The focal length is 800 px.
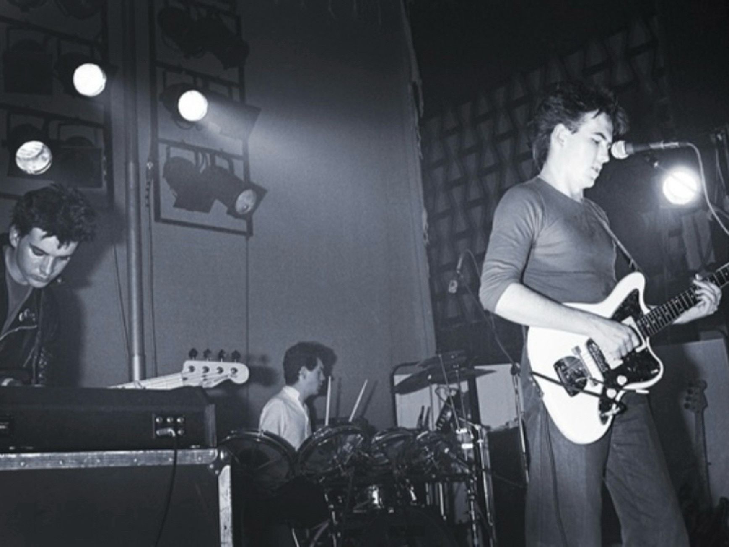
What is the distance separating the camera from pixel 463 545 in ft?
14.5

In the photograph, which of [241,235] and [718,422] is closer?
[718,422]

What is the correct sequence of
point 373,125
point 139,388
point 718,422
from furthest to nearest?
point 373,125 > point 718,422 > point 139,388

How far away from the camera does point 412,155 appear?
21.7 feet

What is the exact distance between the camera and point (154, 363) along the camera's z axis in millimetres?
4881

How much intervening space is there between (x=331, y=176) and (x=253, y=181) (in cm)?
78

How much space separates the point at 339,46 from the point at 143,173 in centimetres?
230

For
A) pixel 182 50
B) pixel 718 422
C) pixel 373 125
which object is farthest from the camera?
pixel 373 125

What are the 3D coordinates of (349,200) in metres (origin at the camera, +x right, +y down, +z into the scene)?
(-0.12, -0.58, 6.33)

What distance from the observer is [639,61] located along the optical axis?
499cm

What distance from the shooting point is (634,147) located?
8.65 ft

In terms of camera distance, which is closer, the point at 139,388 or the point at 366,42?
the point at 139,388

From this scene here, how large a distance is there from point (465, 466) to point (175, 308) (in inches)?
85.2

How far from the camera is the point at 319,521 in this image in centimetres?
381

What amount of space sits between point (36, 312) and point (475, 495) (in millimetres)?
2235

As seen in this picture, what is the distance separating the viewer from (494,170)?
5.90 metres

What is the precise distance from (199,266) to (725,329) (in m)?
3.22

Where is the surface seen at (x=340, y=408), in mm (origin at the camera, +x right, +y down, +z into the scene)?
(-177, 986, 5811)

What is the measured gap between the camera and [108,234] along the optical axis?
4.82 meters

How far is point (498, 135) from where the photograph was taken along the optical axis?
5.87m

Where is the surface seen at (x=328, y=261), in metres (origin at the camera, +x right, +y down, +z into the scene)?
(-0.27, -0.09, 6.06)

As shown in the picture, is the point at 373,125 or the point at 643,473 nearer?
the point at 643,473

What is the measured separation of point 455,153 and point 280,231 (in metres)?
1.52
